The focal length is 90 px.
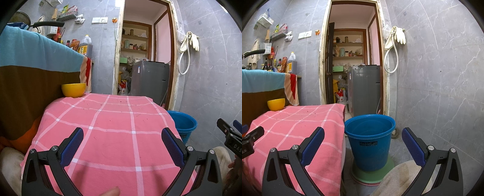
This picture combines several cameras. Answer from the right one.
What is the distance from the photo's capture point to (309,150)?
2.58 inches

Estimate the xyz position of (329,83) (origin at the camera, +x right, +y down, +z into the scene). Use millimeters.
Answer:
(-605, -313, 1647)

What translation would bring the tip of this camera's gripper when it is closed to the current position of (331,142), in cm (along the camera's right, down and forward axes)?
(-8.2, 7.5, 8.8)

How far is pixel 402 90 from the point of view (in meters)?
0.921

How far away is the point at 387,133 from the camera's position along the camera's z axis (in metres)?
0.348

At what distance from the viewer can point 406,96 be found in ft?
2.784

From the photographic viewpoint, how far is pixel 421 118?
2.130ft

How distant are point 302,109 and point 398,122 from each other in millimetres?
978

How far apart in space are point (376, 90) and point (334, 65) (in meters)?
1.279

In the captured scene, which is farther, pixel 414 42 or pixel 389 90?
pixel 389 90

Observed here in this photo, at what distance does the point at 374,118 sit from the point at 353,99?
2.661ft

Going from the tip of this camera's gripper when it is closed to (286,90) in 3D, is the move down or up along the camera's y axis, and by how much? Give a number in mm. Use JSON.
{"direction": "up", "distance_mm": 113}

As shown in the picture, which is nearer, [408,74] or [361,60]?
[408,74]

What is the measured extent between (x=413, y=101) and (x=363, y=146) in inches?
24.83

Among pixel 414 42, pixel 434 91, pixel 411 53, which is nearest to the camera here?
pixel 434 91

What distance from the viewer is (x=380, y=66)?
1.078 meters

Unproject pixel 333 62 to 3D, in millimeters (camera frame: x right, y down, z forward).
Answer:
(-681, -923, 2022)

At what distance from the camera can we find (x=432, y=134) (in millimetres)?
506

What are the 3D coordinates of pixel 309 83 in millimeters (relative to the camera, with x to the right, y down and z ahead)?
(-549, -176, 840)

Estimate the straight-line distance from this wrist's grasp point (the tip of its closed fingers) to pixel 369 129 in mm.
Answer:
482

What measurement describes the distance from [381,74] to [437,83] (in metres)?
0.720

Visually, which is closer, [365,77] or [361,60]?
[365,77]

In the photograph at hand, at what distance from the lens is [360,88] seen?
133.3 centimetres

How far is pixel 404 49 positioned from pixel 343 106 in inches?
31.36

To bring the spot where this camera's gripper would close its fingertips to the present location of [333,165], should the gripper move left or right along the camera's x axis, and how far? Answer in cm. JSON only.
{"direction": "left", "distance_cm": 6.6}

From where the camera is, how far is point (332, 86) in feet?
5.583

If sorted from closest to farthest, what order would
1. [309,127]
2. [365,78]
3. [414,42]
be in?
[309,127]
[414,42]
[365,78]
